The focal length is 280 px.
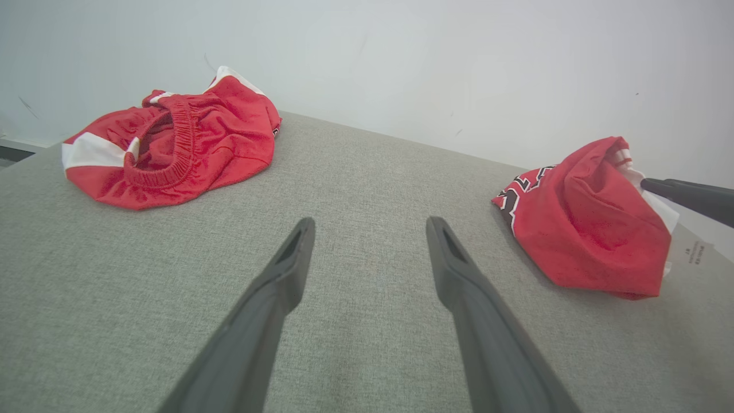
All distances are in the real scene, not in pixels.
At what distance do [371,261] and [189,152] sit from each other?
204mm

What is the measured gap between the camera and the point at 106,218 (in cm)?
21.2

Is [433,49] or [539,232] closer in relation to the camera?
[539,232]

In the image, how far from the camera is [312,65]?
1.980ft

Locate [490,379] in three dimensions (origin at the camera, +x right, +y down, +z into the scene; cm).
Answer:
(2.6, 3.4, 5.8)

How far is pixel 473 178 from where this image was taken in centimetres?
40.8

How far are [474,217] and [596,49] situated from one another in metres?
0.590

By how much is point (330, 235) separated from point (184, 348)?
0.130 m

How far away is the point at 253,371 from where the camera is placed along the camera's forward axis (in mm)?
61

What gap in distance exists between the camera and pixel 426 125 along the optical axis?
67.6 centimetres

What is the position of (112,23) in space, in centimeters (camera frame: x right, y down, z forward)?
(-55.0, -41.6, 55.2)

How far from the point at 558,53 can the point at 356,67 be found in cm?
44.1

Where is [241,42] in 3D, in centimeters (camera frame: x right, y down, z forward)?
(-27.4, -37.6, 57.8)

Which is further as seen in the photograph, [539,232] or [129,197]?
[539,232]

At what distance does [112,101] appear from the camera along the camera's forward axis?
638mm

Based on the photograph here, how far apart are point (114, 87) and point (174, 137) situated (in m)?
0.594

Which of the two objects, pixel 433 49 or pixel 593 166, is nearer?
pixel 593 166

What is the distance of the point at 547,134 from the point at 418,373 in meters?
0.723

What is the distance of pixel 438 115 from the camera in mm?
663

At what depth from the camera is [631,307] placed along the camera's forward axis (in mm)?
271

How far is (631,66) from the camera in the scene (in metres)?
0.599

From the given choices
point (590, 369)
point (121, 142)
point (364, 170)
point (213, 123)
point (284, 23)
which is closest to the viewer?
point (590, 369)

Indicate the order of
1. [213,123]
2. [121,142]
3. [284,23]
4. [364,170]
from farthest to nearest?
[284,23] > [364,170] > [213,123] > [121,142]
